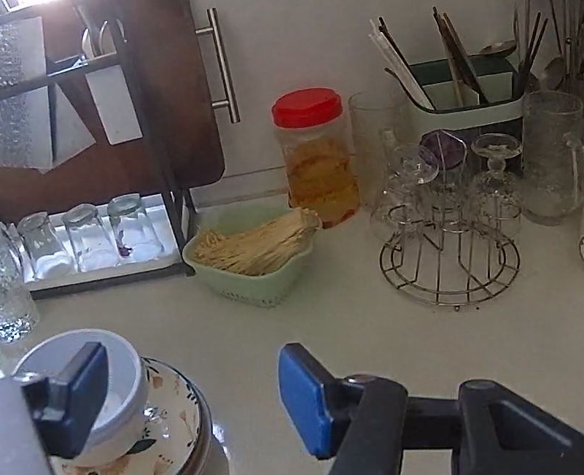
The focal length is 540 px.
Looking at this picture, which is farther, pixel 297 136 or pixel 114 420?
pixel 297 136

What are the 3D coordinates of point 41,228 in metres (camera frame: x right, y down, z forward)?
(-0.347, -0.011, 0.696)

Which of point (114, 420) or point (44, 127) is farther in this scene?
point (44, 127)

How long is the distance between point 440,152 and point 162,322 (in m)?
0.37

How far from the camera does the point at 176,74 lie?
0.65 metres

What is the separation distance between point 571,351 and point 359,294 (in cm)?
24.5

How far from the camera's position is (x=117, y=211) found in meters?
0.68

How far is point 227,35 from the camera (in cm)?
67.9

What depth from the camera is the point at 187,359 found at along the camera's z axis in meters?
0.55

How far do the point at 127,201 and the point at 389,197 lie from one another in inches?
13.36

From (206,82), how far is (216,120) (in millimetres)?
52

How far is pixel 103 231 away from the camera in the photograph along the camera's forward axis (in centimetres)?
70.5

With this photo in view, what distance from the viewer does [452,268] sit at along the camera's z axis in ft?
2.01

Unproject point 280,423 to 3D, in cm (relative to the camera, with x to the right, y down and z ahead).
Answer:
(-0.6, 16.8, 46.9)

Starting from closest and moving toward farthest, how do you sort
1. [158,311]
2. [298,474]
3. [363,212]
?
[298,474] < [158,311] < [363,212]

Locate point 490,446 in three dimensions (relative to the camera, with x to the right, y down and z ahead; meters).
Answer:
(0.030, 0.030, 0.072)

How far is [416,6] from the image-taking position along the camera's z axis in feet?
2.23

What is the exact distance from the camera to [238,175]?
793 millimetres

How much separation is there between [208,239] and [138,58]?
24.9 centimetres

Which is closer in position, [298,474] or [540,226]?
[298,474]

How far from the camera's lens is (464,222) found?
0.64 metres

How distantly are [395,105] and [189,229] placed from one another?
32.7 centimetres

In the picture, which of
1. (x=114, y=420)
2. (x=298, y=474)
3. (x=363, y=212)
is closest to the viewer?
(x=114, y=420)
